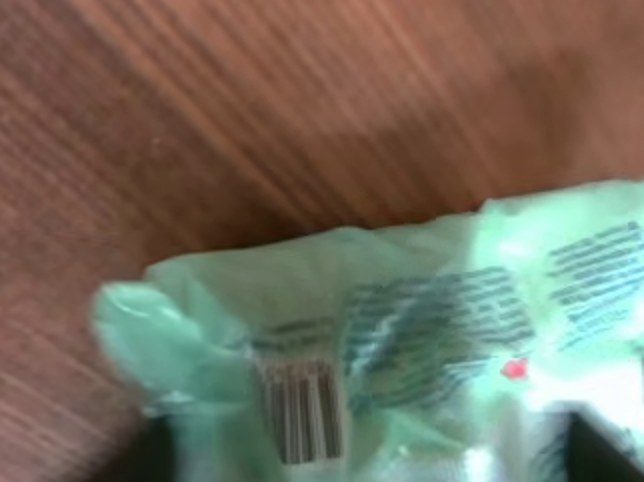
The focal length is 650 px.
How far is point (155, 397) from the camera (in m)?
0.116
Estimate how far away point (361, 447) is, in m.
0.100
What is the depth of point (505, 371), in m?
0.109
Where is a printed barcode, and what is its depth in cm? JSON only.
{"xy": [299, 383], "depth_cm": 10.0}
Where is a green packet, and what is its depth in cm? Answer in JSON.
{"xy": [365, 365], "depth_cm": 10.3}
